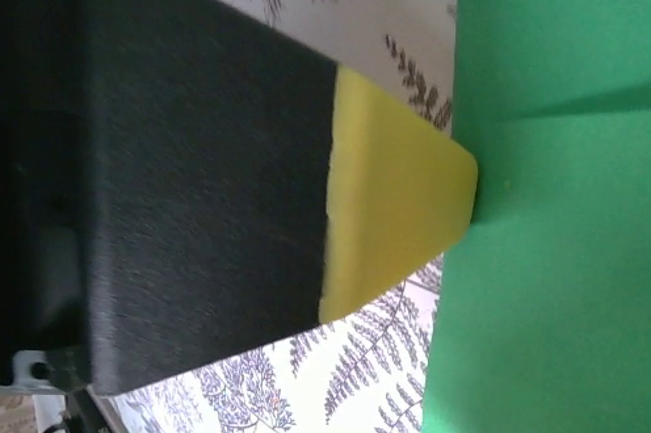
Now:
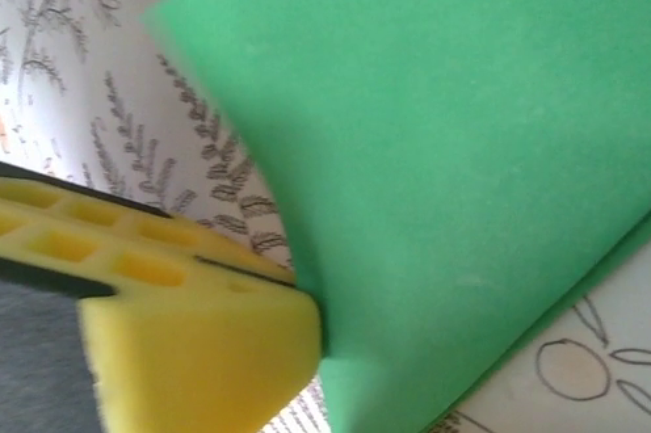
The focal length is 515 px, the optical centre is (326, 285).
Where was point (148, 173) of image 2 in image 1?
hidden
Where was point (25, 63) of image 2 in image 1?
hidden
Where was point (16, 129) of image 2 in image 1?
hidden
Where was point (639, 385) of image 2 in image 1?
out of view
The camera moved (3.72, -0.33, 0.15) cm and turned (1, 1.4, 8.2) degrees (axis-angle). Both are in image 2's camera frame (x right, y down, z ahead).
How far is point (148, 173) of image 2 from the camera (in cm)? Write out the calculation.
Match in image 1: hidden, so can't triangulate
Depth ≈ 12.5 cm
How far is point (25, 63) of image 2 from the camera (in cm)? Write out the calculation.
Match in image 1: hidden, so can't triangulate
Depth ≈ 16.8 cm
